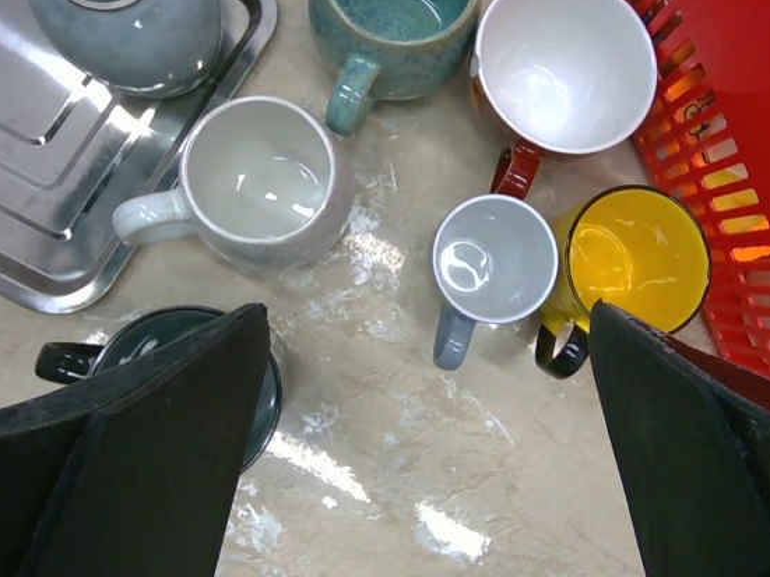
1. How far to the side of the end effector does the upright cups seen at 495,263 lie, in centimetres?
right by 4.1 centimetres
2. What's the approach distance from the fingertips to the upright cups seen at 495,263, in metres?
about 0.140 metres
